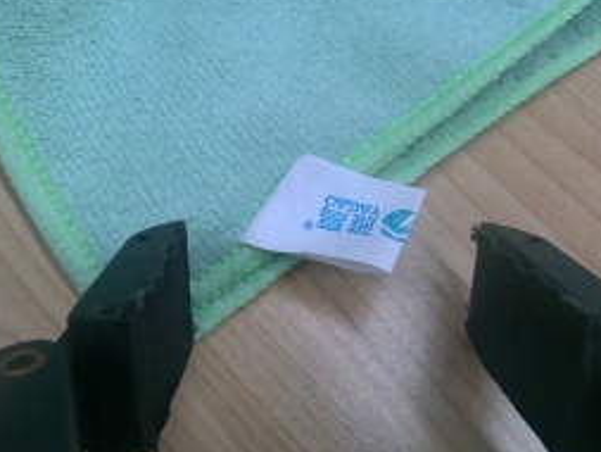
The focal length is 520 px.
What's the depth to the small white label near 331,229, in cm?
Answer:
10.0 centimetres.
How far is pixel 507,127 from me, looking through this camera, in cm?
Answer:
13.0 centimetres.
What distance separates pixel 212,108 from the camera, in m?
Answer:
0.123 metres.
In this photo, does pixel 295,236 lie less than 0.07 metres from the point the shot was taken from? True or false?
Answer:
False.
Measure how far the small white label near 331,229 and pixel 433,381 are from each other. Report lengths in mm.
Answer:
37 millimetres.
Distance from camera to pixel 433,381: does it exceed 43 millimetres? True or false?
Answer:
True.
